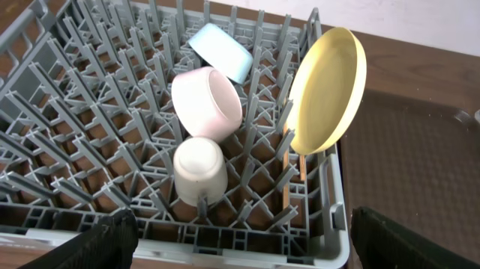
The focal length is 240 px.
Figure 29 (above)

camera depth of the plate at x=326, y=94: 36.5 centimetres
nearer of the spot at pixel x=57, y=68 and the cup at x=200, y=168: the cup at x=200, y=168
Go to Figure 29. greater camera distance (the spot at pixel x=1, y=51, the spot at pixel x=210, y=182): the spot at pixel x=1, y=51
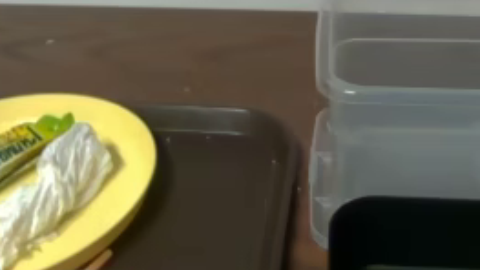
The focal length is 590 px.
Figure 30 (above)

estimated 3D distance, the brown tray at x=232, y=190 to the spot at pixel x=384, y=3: 15.5 centimetres
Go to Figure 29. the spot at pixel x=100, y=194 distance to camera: 34.1 centimetres
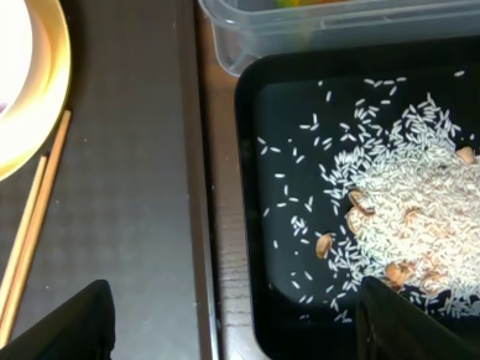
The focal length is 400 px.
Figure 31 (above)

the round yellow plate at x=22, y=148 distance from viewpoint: 27.6 centimetres
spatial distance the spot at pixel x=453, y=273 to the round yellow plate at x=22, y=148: 30.5 centimetres
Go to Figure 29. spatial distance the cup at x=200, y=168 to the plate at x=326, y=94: 21.9 centimetres
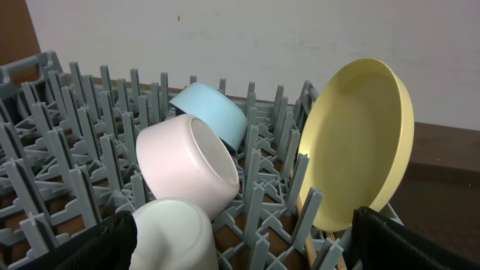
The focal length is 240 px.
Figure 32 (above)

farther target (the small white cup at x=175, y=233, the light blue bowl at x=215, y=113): the light blue bowl
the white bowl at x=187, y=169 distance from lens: 20.2 centimetres
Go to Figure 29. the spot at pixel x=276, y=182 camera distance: 36.5 centimetres
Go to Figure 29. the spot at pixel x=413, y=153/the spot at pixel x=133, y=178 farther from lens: the spot at pixel x=413, y=153
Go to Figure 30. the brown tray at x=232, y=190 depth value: 37.8 centimetres
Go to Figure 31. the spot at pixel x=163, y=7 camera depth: 27.3 centimetres
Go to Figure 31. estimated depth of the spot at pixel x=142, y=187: 28.1 centimetres
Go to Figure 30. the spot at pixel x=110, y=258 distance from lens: 33.7 centimetres
